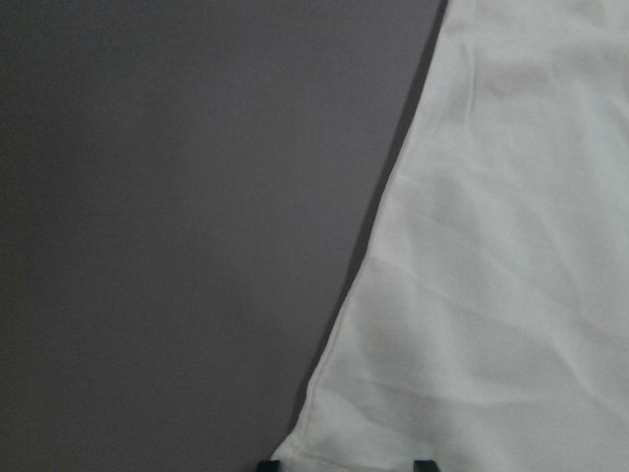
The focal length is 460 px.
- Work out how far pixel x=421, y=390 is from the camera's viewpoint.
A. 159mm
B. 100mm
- A
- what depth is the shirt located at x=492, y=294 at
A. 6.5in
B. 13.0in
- A
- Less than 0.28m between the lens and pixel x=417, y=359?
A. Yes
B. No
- A
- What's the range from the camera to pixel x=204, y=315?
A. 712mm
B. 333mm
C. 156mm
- C
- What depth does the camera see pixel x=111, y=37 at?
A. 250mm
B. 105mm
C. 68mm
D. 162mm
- D
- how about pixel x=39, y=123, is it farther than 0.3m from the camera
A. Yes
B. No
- B
